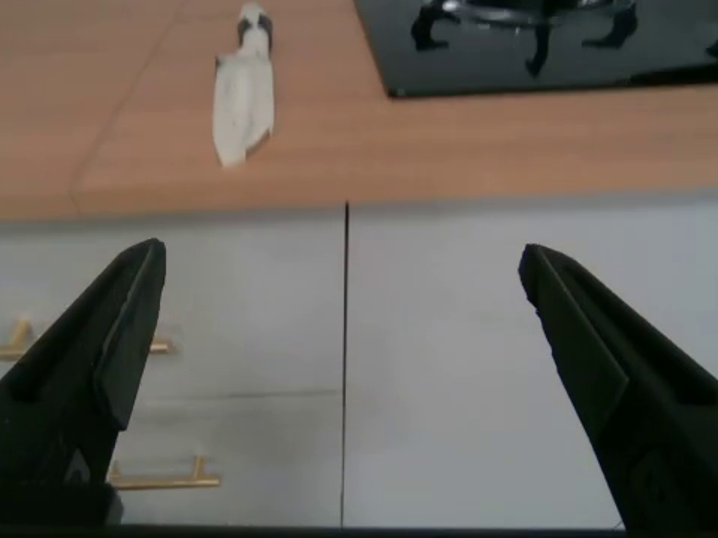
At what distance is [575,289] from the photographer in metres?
0.110

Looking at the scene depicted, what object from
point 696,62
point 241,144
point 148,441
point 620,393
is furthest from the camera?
point 148,441

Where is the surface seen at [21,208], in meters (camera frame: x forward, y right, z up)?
(0.267, -0.200, 0.036)

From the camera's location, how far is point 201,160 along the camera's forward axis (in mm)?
281

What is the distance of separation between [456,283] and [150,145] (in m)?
0.251

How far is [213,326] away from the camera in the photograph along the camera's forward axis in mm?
407

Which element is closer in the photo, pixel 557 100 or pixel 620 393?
pixel 620 393

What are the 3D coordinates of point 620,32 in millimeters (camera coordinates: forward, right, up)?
(416, 211, 194)

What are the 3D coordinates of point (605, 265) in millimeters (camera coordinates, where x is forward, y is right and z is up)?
(391, 187, 3)

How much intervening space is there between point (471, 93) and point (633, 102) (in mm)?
104

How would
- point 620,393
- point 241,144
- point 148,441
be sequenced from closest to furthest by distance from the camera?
point 620,393 < point 241,144 < point 148,441

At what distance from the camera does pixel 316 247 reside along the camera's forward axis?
35.5 cm

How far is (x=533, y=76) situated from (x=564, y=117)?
0.179 feet

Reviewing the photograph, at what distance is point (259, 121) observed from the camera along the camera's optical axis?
11.46 inches

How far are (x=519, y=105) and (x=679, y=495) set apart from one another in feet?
0.964

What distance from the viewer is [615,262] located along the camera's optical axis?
1.284 feet

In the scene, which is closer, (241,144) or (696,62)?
(241,144)

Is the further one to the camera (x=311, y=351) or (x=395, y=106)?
(x=311, y=351)

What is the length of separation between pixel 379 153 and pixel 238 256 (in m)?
0.130

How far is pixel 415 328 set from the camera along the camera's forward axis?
440mm

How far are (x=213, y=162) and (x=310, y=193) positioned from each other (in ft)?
0.200

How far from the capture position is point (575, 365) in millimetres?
105

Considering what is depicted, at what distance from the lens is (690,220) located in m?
0.359
